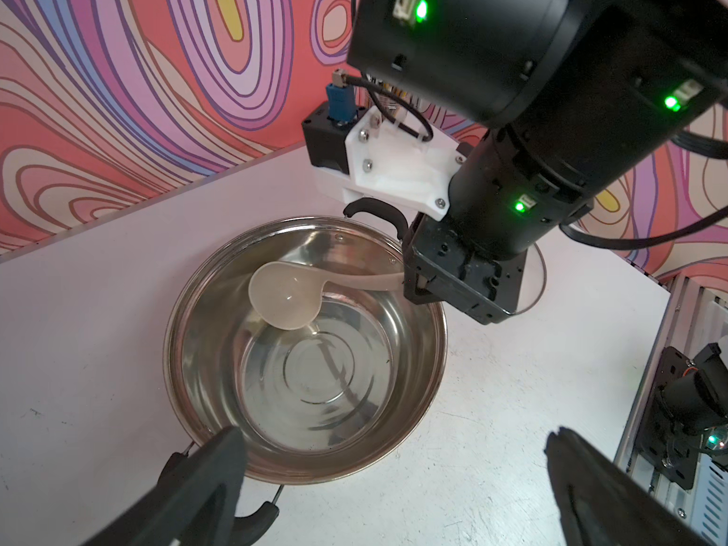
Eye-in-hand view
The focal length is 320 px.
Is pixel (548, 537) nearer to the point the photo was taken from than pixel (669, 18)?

Nope.

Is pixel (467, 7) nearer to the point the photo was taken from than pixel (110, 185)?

Yep.

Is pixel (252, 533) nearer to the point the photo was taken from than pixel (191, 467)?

Nope.

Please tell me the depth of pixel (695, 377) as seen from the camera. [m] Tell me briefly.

That's 0.352 meters.

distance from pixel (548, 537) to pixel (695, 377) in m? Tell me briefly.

My estimate is 0.258 meters.

